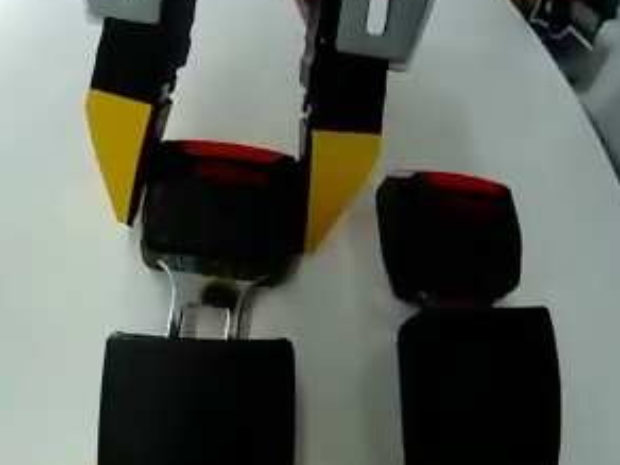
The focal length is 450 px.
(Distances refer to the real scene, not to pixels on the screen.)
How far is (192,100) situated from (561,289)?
190 millimetres

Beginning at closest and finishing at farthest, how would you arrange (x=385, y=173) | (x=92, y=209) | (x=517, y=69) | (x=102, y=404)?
(x=102, y=404), (x=92, y=209), (x=385, y=173), (x=517, y=69)

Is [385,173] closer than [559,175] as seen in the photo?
Yes

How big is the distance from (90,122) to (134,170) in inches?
0.87

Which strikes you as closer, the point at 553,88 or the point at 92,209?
the point at 92,209

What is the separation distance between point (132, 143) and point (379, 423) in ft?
0.396

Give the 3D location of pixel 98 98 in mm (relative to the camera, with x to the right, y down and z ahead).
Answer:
(-63, -43, 125)

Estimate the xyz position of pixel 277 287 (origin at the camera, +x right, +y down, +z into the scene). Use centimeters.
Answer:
(-1.1, 1.9, 15.4)

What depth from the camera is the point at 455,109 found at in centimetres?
23.0

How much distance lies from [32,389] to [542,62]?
369mm

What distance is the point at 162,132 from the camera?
14.7cm

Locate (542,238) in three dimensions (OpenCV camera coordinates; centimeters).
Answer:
(11.4, 0.0, 19.8)

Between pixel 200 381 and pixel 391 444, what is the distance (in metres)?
0.073

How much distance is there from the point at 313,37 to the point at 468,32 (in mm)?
210

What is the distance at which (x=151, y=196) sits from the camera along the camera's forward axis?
0.141 m

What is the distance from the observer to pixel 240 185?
0.481 ft

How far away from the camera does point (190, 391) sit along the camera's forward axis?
0.099 meters

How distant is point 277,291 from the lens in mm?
153

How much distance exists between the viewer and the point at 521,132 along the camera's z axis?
23.6 cm

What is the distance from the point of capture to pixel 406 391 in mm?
124

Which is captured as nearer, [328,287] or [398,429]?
[398,429]

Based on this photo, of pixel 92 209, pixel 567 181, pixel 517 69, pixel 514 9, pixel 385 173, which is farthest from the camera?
pixel 514 9

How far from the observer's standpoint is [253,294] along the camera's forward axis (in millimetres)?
151
